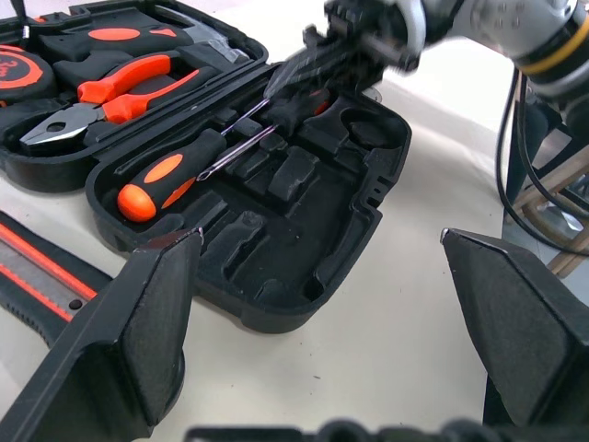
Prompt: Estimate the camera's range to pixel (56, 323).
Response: 144 mm.

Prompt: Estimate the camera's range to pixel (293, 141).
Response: 261 mm.

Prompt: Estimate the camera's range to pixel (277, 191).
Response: 216 mm.

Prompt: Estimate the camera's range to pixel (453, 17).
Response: 231 mm.

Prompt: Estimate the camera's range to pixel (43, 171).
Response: 176 mm.

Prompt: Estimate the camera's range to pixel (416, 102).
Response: 371 mm.

